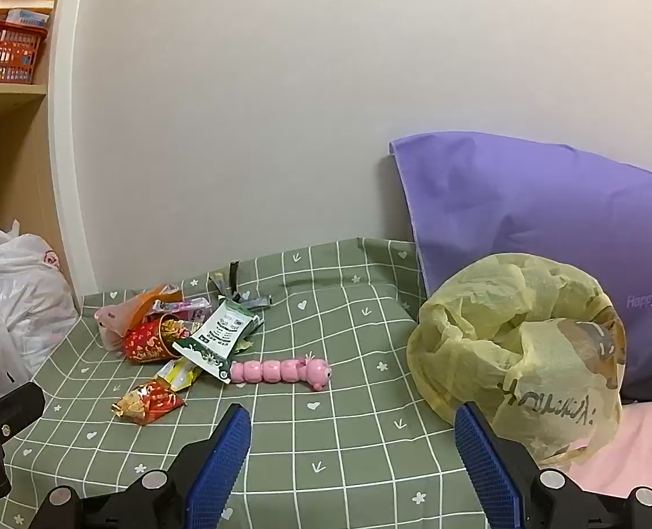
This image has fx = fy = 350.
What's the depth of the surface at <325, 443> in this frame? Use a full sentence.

The depth of the surface at <325, 443> is 328mm.

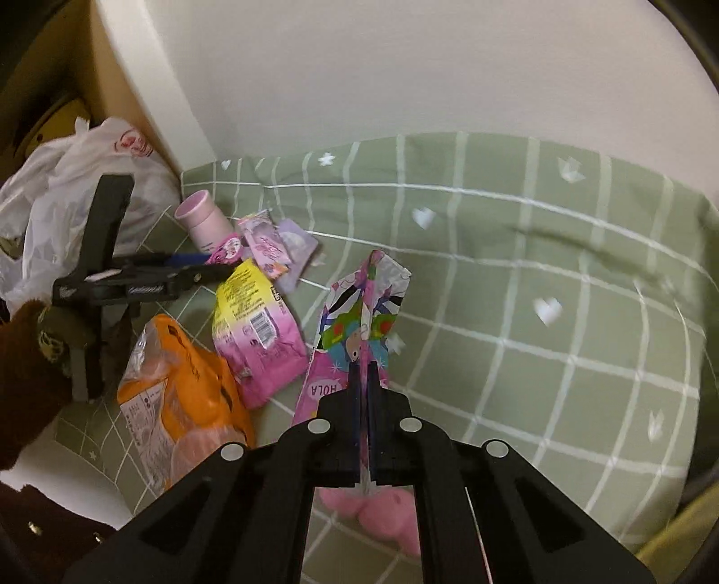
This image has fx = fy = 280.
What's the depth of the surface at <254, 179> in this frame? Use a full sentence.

The depth of the surface at <254, 179> is 276mm.

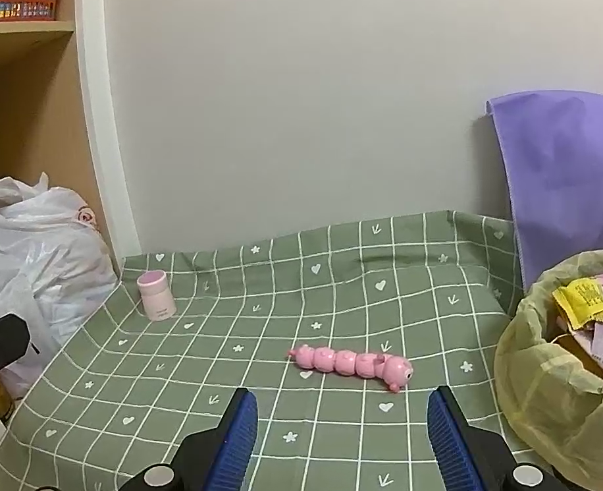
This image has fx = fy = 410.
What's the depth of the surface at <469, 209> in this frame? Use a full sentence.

The depth of the surface at <469, 209> is 565mm.

